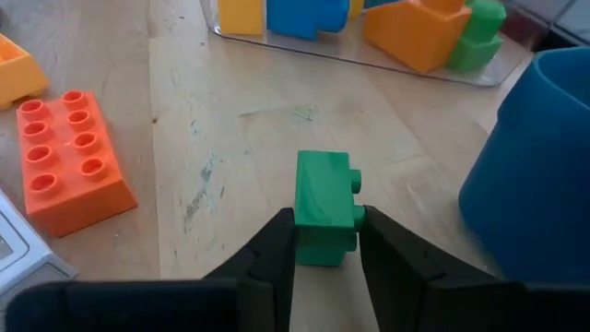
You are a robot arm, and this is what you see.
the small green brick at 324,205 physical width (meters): 0.023
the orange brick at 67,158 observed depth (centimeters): 12.0
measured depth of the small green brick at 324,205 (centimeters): 10.1
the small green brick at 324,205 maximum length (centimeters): 4.5
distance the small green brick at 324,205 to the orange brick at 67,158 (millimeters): 106
